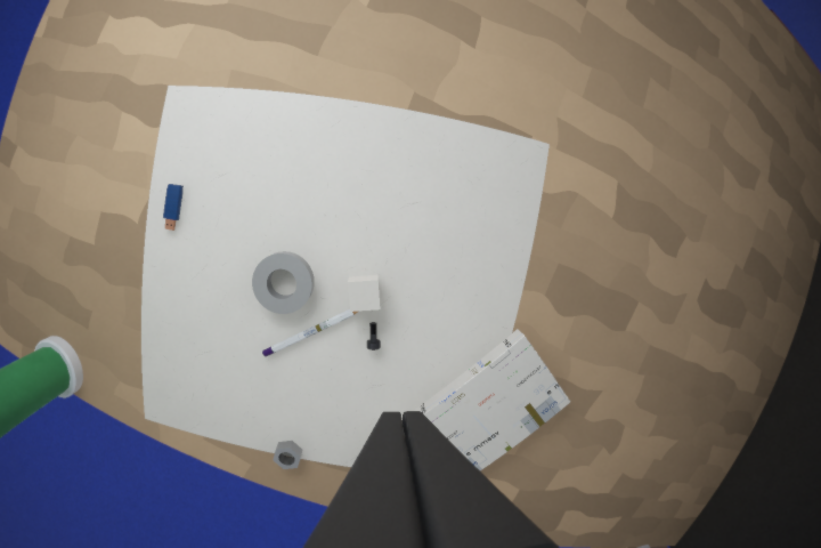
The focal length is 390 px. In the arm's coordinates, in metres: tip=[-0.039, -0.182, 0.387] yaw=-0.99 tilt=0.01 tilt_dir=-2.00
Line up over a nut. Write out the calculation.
Nut: at (286, 460)
Going straight down, the gripper lands at: (379, 270)
Error right in the picture ≈ -0.111 m
Error up in the picture ≈ -0.242 m
Picture right, in the arm's axes = (cos(yaw), sin(yaw)) = (cos(-0.99), sin(-0.99)) = (0.549, -0.836)
Picture up, in the arm's axes = (-sin(yaw), cos(yaw)) = (0.836, 0.549)
Move = error right * picture right + error up * picture up = -0.111 * (0.549, -0.836) + (-0.242) * (0.836, 0.549) = (-0.263, -0.040) m
Goal = tip + move = (-0.039, -0.182) + (-0.263, -0.040) = (-0.302, -0.222) m
Distance to move = sqrt((-0.263)^2 + (-0.040)^2) = 0.266 m
Lined up to begin with (within 0.02 m)? 0.266 >= 0.02, so no
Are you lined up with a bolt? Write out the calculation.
Bolt: at (373, 338)
Going straight down, the gripper lands at: (379, 270)
Error right in the picture ≈ -0.005 m
Error up in the picture ≈ -0.072 m
Picture right, in the arm's axes = (cos(yaw), sin(yaw)) = (cos(-0.99), sin(-0.99)) = (0.549, -0.836)
Picture up, in the arm's axes = (-sin(yaw), cos(yaw)) = (0.836, 0.549)
Move = error right * picture right + error up * picture up = -0.005 * (0.549, -0.836) + (-0.072) * (0.836, 0.549) = (-0.063, -0.035) m
Goal = tip + move = (-0.039, -0.182) + (-0.063, -0.035) = (-0.102, -0.217) m
Distance to move = sqrt((-0.063)^2 + (-0.035)^2) = 0.072 m
Lined up (within 0.02 m)? 0.072 >= 0.02, so no
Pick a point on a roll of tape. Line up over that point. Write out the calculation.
Roll of tape: at (268, 290)
Going straight down, the gripper lands at: (379, 270)
Error right in the picture ≈ -0.116 m
Error up in the picture ≈ -0.020 m
Picture right, in the arm's axes = (cos(yaw), sin(yaw)) = (cos(-0.99), sin(-0.99)) = (0.549, -0.836)
Picture up, in the arm's axes = (-sin(yaw), cos(yaw)) = (0.836, 0.549)
Move = error right * picture right + error up * picture up = -0.116 * (0.549, -0.836) + (-0.020) * (0.836, 0.549) = (-0.080, 0.086) m
Goal = tip + move = (-0.039, -0.182) + (-0.080, 0.086) = (-0.119, -0.096) m
Distance to move = sqrt((-0.080)^2 + 0.086^2) = 0.117 m
Lined up to begin with (within 0.02 m)? 0.117 >= 0.02, so no
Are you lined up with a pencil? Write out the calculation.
Pencil: at (308, 332)
Going straight down, the gripper lands at: (379, 270)
Error right in the picture ≈ -0.076 m
Error up in the picture ≈ -0.068 m
Picture right, in the arm's axes = (cos(yaw), sin(yaw)) = (cos(-0.99), sin(-0.99)) = (0.549, -0.836)
Picture up, in the arm's axes = (-sin(yaw), cos(yaw)) = (0.836, 0.549)
Move = error right * picture right + error up * picture up = -0.076 * (0.549, -0.836) + (-0.068) * (0.836, 0.549) = (-0.099, 0.026) m
Goal = tip + move = (-0.039, -0.182) + (-0.099, 0.026) = (-0.138, -0.156) m
Distance to move = sqrt((-0.099)^2 + 0.026^2) = 0.102 m
Lined up (within 0.02 m)? 0.102 >= 0.02, so no
